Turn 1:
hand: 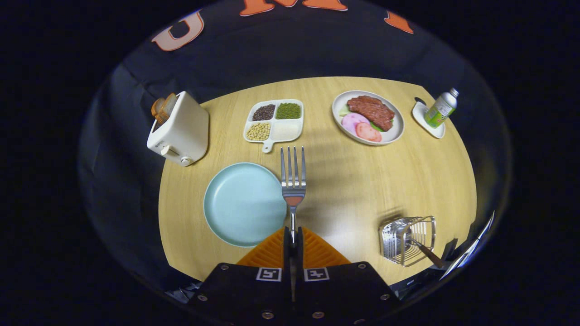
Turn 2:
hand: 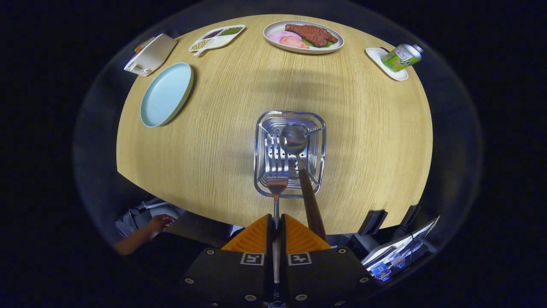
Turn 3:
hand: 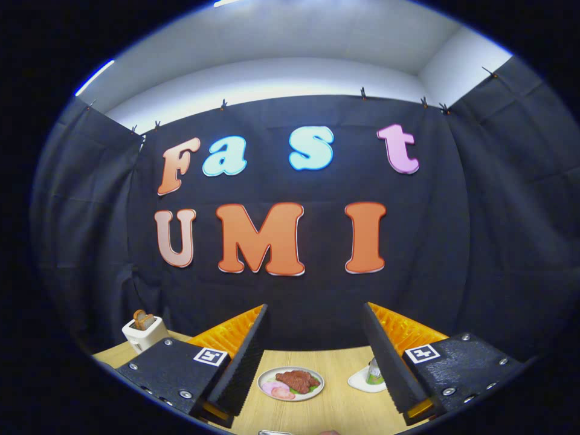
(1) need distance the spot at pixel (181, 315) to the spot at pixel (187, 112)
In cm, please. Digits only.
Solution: 137.8
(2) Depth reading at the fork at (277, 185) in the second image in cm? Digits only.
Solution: 15.0
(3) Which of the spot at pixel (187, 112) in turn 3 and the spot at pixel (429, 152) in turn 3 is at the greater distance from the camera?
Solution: spot at pixel (187, 112) in turn 3
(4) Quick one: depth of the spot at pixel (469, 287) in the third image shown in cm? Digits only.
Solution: 54.2
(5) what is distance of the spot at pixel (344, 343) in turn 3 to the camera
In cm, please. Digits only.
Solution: 66.6
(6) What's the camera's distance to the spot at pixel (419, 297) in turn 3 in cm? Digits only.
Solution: 63.4
